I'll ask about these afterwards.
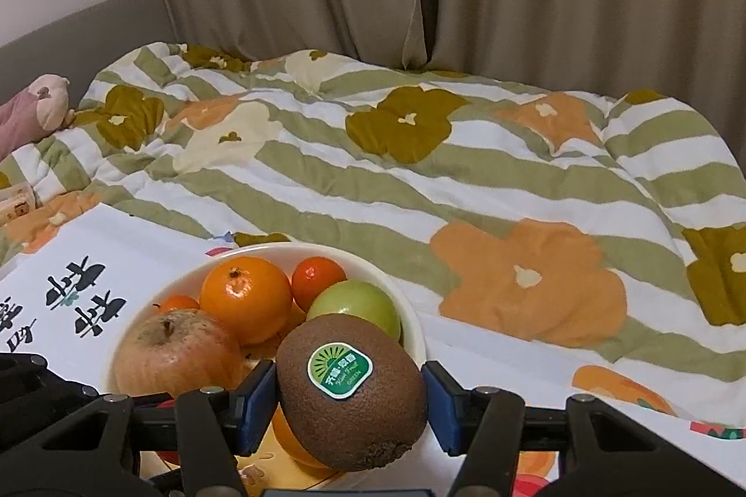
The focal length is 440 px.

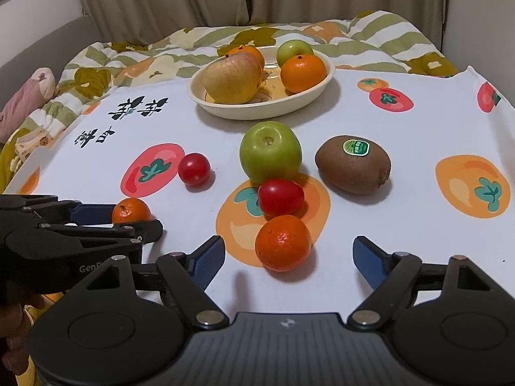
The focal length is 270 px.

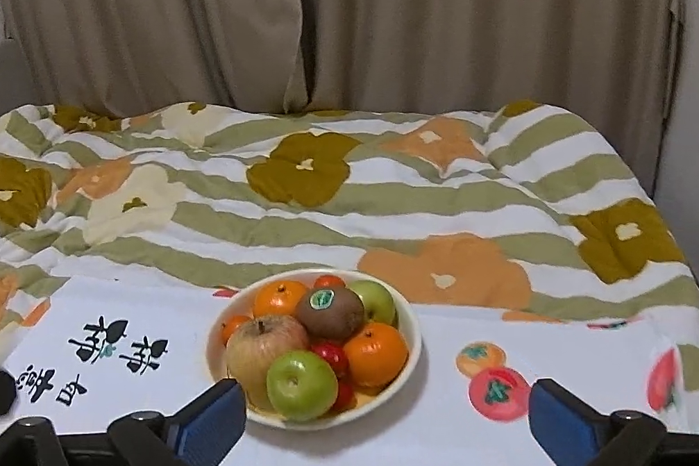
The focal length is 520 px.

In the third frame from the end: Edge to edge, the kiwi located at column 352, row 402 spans 4 cm.
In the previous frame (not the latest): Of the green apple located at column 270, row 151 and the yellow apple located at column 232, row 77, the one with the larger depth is the yellow apple.
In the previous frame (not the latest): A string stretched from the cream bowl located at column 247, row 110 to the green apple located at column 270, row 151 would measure 9 cm.
